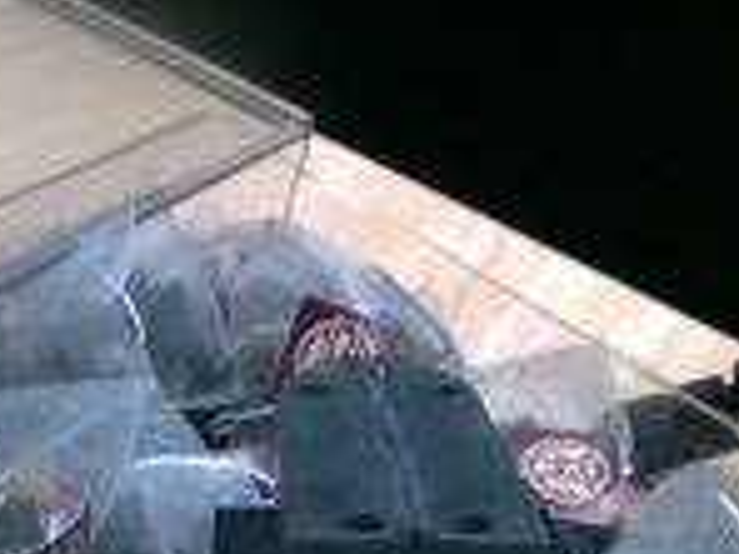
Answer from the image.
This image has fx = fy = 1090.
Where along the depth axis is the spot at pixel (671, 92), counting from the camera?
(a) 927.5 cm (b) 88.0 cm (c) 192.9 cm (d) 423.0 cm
(b) 88.0 cm

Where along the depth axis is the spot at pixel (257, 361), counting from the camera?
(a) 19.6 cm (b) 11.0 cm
(a) 19.6 cm

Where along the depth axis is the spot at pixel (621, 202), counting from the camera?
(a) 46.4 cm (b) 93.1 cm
(b) 93.1 cm

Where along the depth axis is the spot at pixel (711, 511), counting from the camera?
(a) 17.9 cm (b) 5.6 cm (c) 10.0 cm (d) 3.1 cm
(a) 17.9 cm

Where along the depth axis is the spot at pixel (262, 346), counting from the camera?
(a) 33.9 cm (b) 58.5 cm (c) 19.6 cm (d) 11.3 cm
(c) 19.6 cm

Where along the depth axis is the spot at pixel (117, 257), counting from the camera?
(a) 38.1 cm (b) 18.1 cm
(b) 18.1 cm

